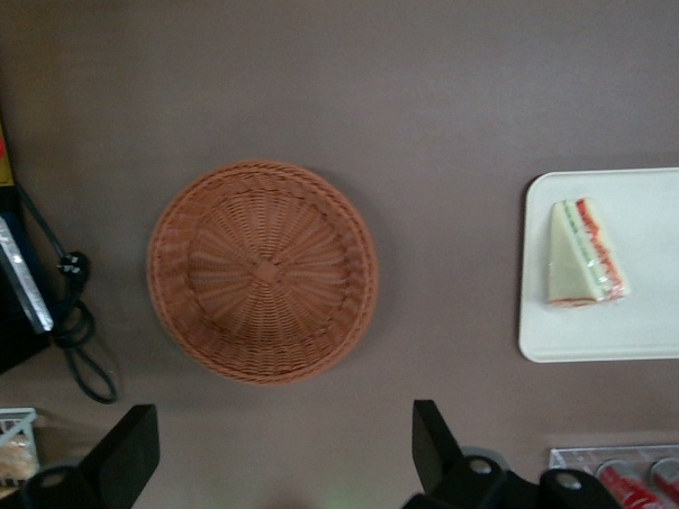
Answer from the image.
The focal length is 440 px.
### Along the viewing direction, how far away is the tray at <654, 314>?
The depth of the tray at <654, 314> is 60.1cm.

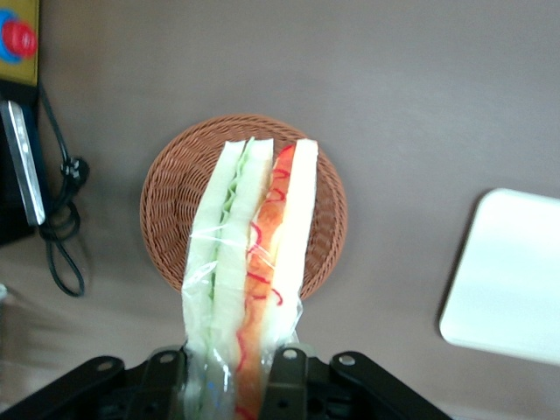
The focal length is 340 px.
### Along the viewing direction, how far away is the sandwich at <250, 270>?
The depth of the sandwich at <250, 270> is 13.8cm.

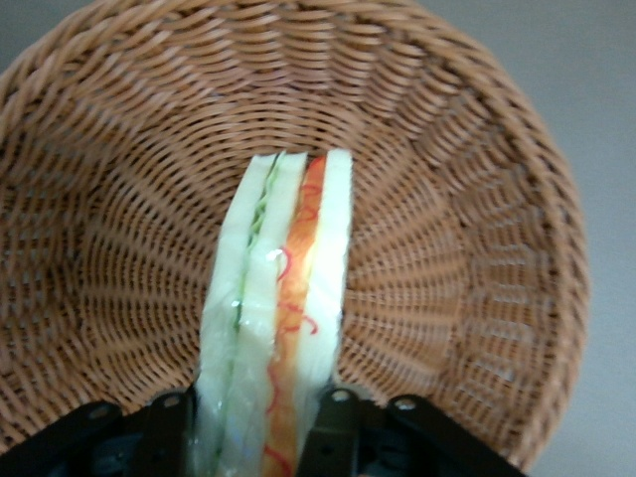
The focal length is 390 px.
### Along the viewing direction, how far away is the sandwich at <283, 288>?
The depth of the sandwich at <283, 288> is 13.8cm.

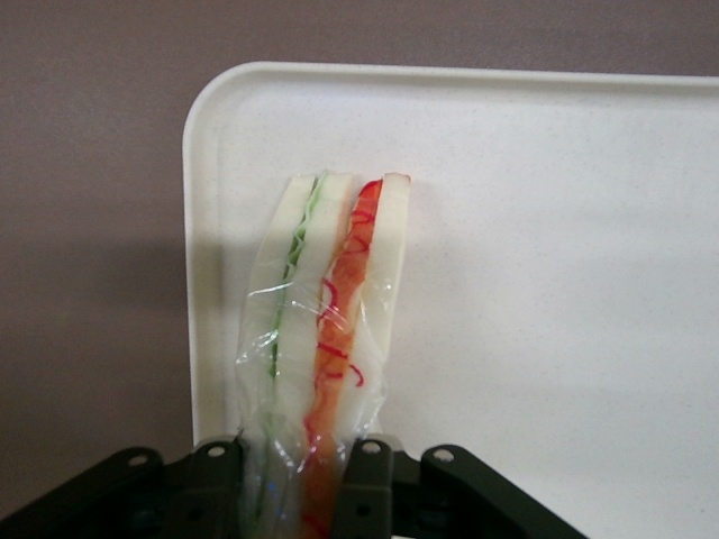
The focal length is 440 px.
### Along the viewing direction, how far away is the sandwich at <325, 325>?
The depth of the sandwich at <325, 325> is 14.8cm.

